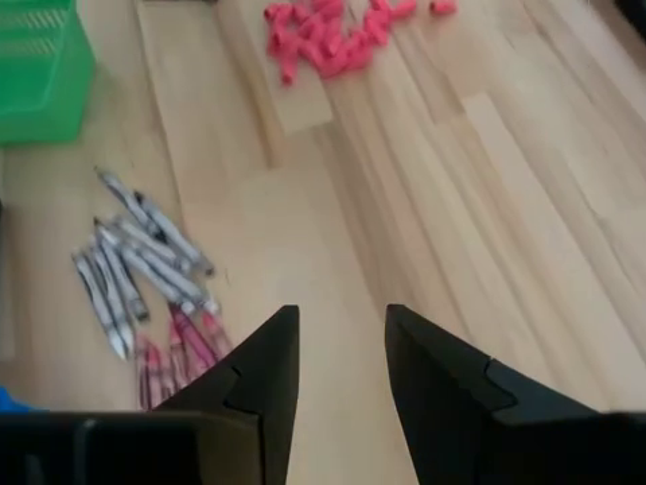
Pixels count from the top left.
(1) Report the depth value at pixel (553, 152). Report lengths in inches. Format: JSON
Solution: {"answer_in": 12.9}
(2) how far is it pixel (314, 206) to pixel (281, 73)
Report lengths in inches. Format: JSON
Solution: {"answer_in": 4.9}
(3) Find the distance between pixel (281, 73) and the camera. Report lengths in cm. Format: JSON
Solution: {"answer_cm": 36.0}
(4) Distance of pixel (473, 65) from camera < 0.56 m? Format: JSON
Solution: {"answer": true}
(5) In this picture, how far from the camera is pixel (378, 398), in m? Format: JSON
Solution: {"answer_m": 0.274}
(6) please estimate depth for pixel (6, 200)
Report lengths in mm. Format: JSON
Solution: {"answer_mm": 339}
